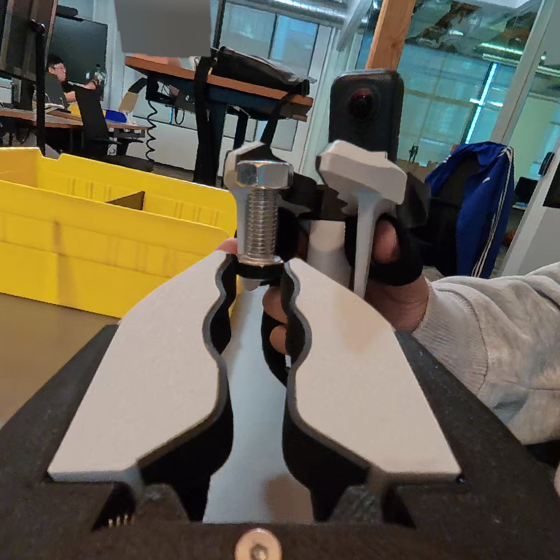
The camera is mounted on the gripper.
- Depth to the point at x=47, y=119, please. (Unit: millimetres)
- about 2889 millimetres
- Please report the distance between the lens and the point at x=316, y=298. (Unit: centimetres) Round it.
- about 10 centimetres
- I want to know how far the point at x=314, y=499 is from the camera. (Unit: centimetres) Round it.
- about 21 centimetres
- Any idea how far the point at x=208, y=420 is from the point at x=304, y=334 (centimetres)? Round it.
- about 3 centimetres
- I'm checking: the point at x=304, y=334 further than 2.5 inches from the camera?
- yes
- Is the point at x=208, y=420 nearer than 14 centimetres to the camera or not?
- yes
